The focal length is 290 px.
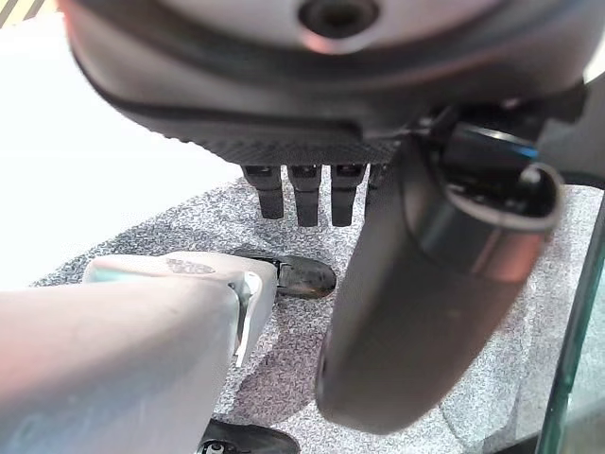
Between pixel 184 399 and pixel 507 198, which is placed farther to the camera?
pixel 184 399

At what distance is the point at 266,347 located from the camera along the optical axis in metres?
0.469

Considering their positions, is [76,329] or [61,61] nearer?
[76,329]

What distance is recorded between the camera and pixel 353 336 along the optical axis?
73 mm

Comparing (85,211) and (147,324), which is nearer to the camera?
(147,324)

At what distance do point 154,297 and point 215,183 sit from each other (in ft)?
1.304

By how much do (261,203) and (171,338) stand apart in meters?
0.082

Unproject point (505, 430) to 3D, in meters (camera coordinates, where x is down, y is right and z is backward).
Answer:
(0.359, 0.349, -0.535)

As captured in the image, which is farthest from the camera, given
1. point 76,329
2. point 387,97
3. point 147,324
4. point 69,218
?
point 69,218

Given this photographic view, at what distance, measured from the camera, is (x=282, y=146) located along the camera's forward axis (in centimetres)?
7.0

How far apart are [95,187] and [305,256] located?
0.356 metres

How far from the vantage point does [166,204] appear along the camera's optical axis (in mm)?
469

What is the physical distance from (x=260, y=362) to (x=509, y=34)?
0.498 meters

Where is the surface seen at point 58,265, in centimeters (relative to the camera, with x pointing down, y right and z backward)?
(4.0, -39.6, -43.2)

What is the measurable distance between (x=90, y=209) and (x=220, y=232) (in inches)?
8.02

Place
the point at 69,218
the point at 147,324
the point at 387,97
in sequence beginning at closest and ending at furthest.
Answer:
the point at 387,97
the point at 147,324
the point at 69,218

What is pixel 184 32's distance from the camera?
0.043 meters

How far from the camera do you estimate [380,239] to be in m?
0.062

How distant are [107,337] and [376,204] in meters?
0.082

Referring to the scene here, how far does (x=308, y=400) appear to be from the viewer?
1.548 ft

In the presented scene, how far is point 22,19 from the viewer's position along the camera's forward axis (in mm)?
448

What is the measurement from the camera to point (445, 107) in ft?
0.165

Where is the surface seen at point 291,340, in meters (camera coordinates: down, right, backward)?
(0.170, -0.044, -0.476)
